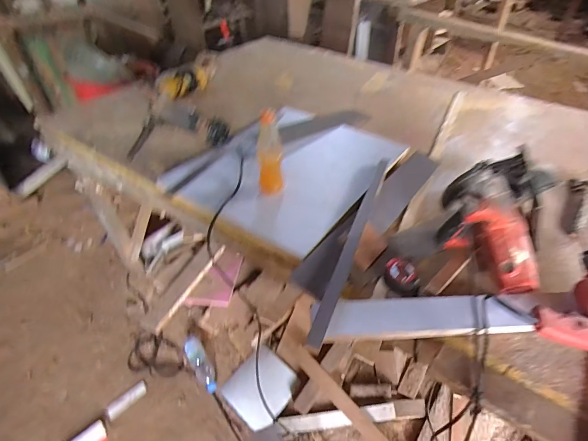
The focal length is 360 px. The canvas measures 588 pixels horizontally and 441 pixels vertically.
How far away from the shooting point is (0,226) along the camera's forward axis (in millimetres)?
2066

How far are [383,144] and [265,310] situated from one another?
824 mm

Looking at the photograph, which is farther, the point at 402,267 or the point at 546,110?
the point at 546,110

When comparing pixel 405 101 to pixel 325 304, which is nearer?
pixel 325 304

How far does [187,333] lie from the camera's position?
1.561 metres

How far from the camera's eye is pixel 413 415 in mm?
1216

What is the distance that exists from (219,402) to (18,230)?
1522 mm

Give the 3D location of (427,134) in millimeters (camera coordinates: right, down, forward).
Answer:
(436, -280, 1133)

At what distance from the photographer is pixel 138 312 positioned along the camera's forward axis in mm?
1627

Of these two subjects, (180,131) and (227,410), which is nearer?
(180,131)

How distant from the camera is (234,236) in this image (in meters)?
0.849

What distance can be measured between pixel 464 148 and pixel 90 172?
3.978ft

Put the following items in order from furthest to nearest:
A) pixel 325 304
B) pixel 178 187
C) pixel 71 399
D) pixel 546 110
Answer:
pixel 71 399 > pixel 546 110 > pixel 178 187 > pixel 325 304

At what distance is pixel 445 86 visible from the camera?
4.738 feet

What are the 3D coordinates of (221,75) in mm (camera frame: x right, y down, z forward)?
(-303, -611, 1529)

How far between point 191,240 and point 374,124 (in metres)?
0.979

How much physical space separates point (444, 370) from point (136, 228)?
1473 millimetres

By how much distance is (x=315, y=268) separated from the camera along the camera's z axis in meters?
0.720

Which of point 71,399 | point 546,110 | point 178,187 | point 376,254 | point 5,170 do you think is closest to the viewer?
point 376,254

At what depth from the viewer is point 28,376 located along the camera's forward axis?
1.447 meters

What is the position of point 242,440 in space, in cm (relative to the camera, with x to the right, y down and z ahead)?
(-17.7, 77.6, 127.7)

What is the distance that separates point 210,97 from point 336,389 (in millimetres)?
1187

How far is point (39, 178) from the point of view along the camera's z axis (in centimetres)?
238.5
